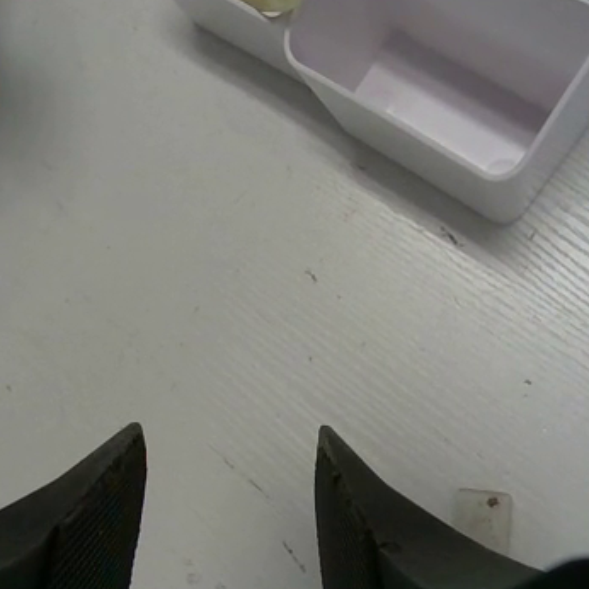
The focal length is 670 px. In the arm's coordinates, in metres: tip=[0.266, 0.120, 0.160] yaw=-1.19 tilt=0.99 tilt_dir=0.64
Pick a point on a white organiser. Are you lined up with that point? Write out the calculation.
White organiser: pixel (458, 62)
Going straight down, the gripper lands at: (369, 422)
Gap right in the picture ≈ 0.040 m
Gap up in the picture ≈ 0.148 m
Picture right, in the arm's axes = (cos(yaw), sin(yaw)) = (cos(-1.19), sin(-1.19)) = (0.372, -0.928)
Picture up, in the arm's axes = (-sin(yaw), cos(yaw)) = (0.928, 0.372)
Move = gap right * picture right + gap up * picture up = 0.040 * (0.372, -0.928) + 0.148 * (0.928, 0.372) = (0.152, 0.018) m
Goal = tip + move = (0.266, 0.120) + (0.152, 0.018) = (0.418, 0.138) m
Length of the move = sqrt(0.152^2 + 0.018^2) = 0.153 m
Lined up (within 0.02 m)? 0.153 >= 0.02, so no
